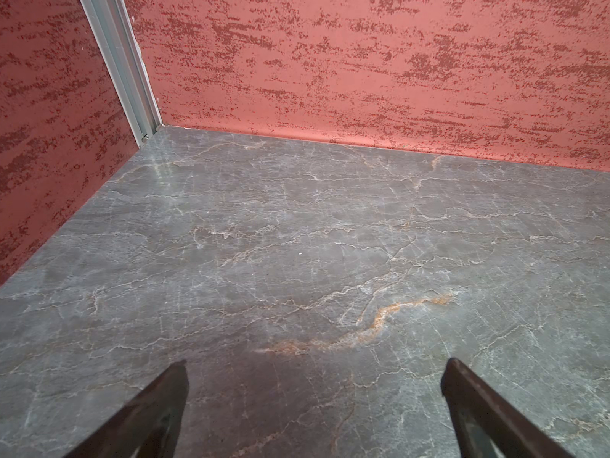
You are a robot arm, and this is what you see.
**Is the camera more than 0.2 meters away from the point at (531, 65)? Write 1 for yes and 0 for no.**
1

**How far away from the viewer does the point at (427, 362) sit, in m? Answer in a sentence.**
Seen from the camera, the point at (427, 362) lies at a depth of 0.19 meters.

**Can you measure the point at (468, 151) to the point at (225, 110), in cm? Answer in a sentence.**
The real-world distance between the point at (468, 151) and the point at (225, 110) is approximately 42 centimeters.

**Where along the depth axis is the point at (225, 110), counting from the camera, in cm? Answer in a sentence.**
Seen from the camera, the point at (225, 110) lies at a depth of 43 centimeters.

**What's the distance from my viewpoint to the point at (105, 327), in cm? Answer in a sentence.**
The depth of the point at (105, 327) is 20 centimeters.

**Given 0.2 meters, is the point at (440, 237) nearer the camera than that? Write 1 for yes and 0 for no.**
0

